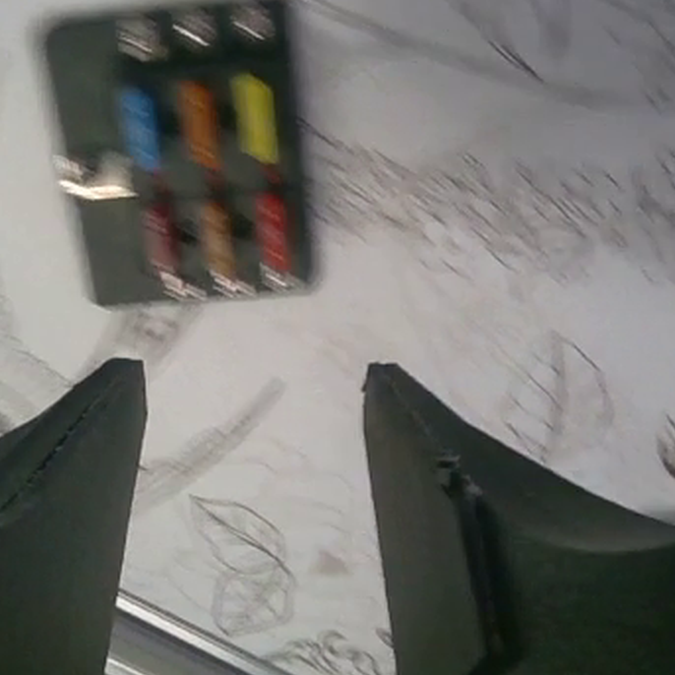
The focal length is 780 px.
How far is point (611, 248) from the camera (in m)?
0.229
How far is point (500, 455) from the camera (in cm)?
9.7
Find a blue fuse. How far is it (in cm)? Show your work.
Location: (138, 115)
Opposite edges: (136, 88), (146, 170)
Span in the image = √((146 − 136)² + (170 − 88)²) = 83 px
Real span ≈ 2.3 cm
Depth = focal length × real span ÷ span in the image = 780 × 2.3 ÷ 83 = 21.6 cm
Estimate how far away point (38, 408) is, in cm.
26.4
